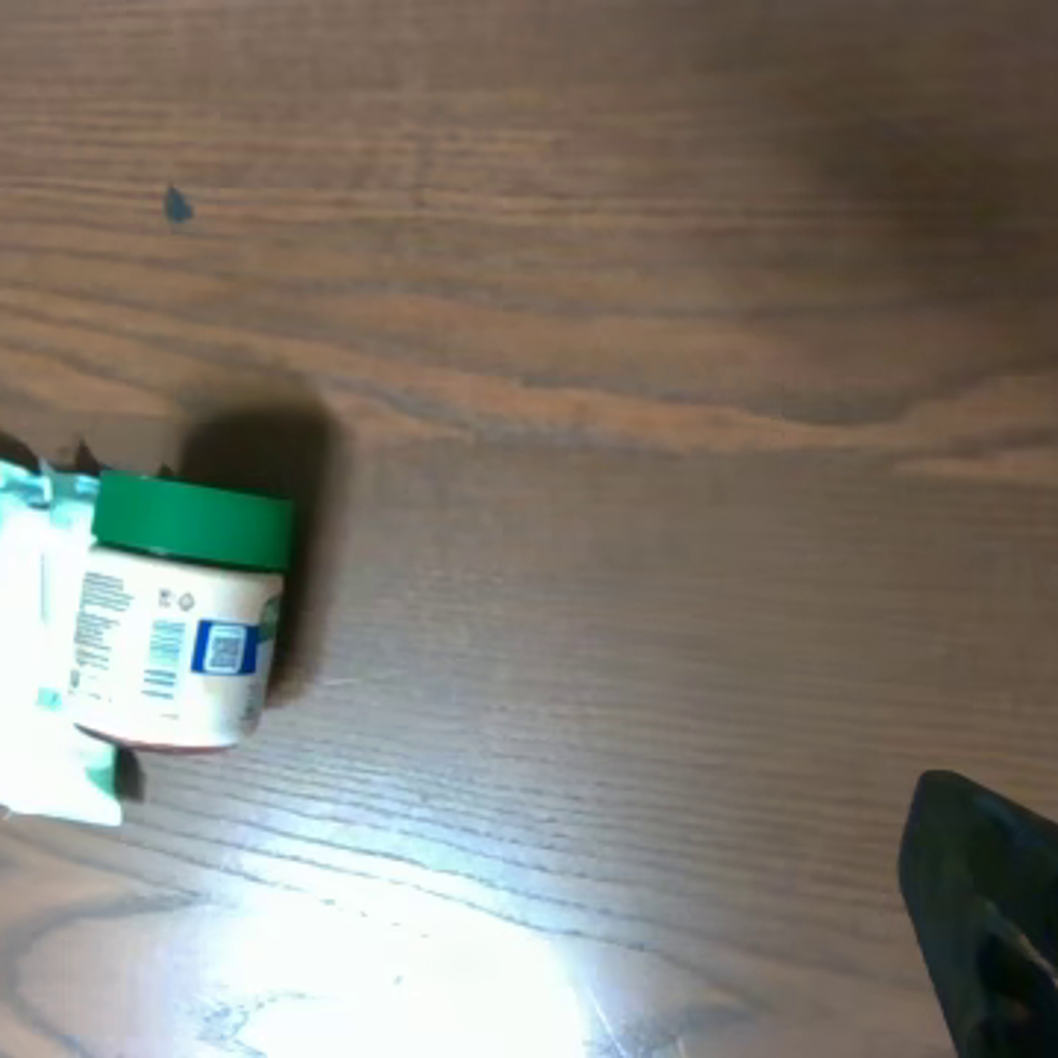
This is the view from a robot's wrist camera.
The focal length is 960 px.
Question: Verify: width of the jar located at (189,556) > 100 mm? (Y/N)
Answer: N.

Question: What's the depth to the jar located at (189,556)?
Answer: Around 0.296 m.

